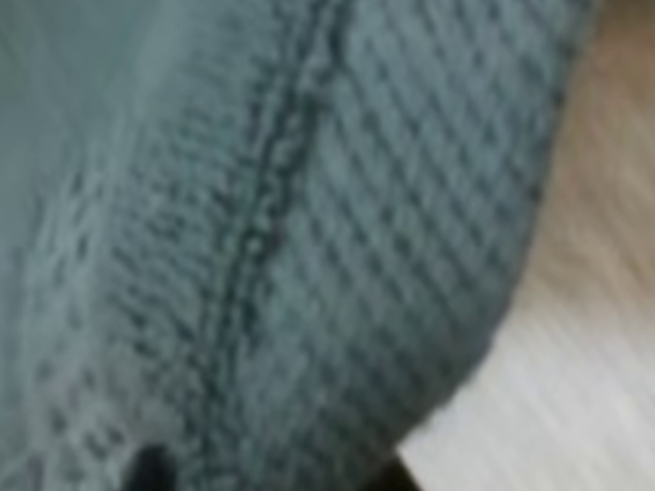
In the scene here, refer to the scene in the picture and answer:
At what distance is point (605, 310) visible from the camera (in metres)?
0.189

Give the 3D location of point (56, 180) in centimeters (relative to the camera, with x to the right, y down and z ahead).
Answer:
(-4.6, -1.1, 23.5)

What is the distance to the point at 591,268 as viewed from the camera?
0.187 metres

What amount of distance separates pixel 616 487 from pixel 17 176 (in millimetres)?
113

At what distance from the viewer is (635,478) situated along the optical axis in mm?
197

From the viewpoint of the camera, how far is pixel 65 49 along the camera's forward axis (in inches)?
8.86

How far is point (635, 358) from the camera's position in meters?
0.189

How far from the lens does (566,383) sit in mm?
198

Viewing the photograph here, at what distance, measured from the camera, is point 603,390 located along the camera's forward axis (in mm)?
195

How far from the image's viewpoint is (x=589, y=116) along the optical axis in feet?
0.592

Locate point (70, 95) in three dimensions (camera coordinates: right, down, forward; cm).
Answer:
(-4.2, -2.5, 22.7)

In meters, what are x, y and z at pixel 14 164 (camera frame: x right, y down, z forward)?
(-0.055, -0.014, 0.243)

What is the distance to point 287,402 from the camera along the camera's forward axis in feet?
0.324
